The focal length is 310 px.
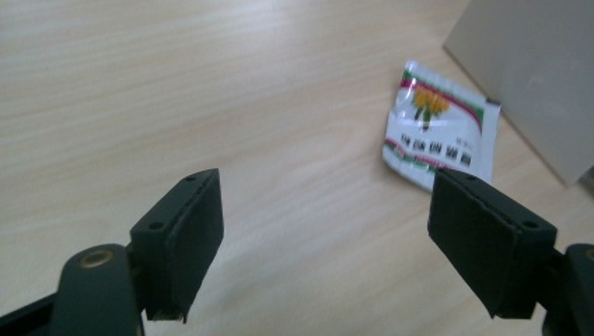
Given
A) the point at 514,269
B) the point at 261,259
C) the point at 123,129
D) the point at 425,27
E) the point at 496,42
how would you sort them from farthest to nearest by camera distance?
the point at 425,27, the point at 496,42, the point at 123,129, the point at 261,259, the point at 514,269

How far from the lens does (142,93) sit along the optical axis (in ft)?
0.587

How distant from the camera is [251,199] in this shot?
0.519 feet

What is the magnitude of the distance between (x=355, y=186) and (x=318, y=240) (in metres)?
0.037

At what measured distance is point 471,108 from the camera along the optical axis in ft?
0.639

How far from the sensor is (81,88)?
6.90 inches

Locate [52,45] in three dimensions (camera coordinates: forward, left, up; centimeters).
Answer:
(18.6, 15.1, 7.6)

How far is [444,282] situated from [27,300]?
189mm

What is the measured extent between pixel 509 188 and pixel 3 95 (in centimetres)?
29.2

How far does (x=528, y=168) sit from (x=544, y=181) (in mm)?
11

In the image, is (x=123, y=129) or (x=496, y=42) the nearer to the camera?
(x=123, y=129)

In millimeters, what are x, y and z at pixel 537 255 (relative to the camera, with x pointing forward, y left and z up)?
(65, -52, -19)

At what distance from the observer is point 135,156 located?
161mm

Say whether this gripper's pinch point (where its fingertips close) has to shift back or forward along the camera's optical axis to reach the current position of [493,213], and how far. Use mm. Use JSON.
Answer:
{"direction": "back", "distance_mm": 42}

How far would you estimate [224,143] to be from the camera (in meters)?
0.171

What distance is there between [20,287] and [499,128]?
27.0cm

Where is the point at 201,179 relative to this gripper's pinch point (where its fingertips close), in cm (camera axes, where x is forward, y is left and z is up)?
(-2.4, 3.8, 0.4)

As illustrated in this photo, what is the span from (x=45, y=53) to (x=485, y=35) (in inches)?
10.79

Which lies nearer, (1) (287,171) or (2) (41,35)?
(1) (287,171)

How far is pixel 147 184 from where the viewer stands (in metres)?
0.155

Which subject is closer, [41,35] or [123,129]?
[123,129]

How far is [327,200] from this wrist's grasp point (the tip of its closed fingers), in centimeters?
5.0

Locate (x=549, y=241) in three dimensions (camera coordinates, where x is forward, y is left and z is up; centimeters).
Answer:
(6.4, -5.4, -1.6)

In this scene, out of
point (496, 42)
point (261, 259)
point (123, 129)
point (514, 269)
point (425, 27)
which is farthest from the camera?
point (425, 27)

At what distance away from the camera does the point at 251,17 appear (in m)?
0.218

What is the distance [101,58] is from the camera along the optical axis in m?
0.187

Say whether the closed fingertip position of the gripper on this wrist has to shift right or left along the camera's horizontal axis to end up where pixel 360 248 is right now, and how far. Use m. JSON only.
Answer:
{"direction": "right", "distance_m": 0.022}
